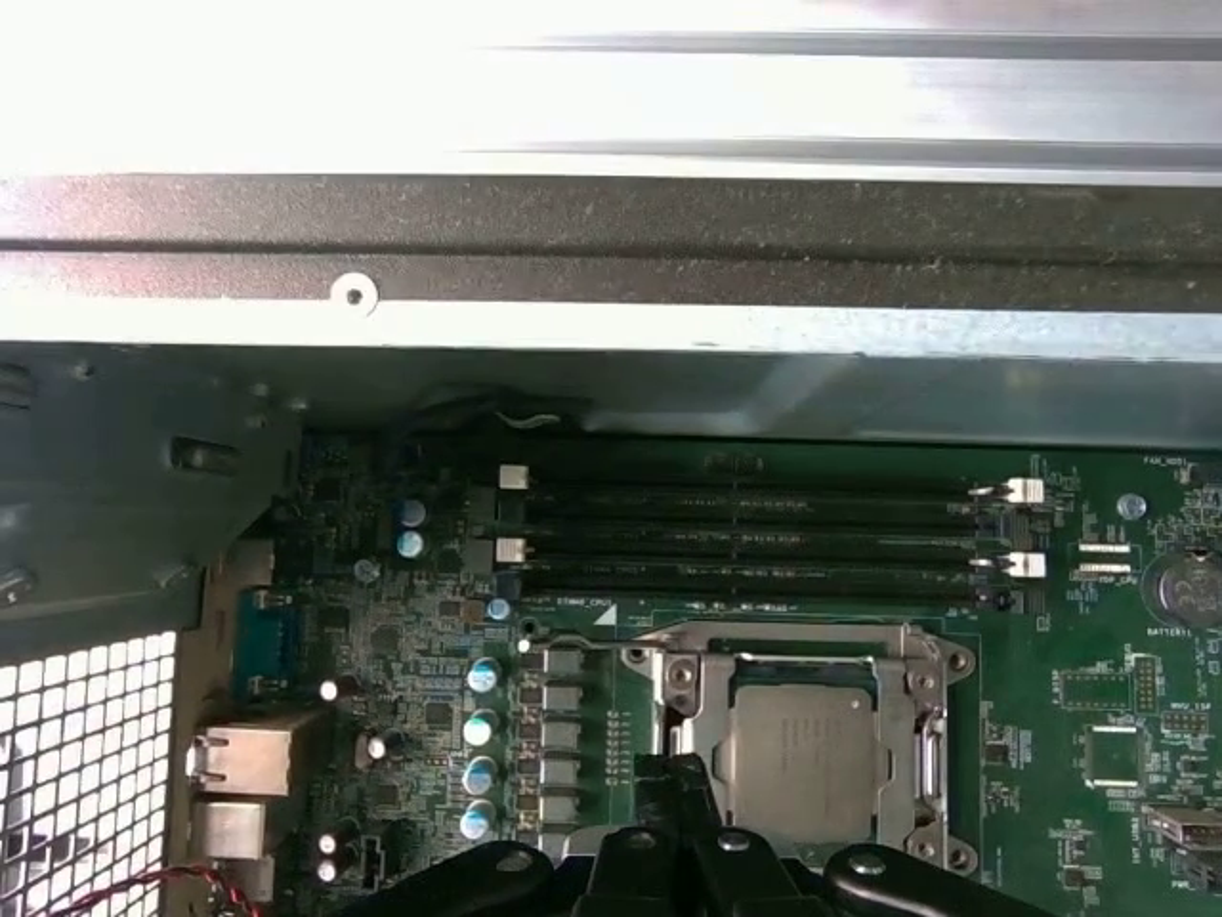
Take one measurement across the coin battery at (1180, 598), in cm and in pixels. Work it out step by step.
Actual size ≈ 2.1 cm
Edge pixels: (1180, 551), (1180, 625)
Size in the image = 625 - 551 = 74 px
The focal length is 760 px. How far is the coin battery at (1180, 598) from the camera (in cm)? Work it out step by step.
Depth = focal length * actual size / size in the image = 760 * 2.1 / 74 = 21.6 cm
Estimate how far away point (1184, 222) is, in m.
0.077
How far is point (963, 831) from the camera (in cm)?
21.6
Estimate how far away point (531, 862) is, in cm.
10.6
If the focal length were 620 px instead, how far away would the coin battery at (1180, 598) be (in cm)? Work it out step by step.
Depth = focal length * actual size / size in the image = 620 * 2.1 / 74 = 17.6 cm
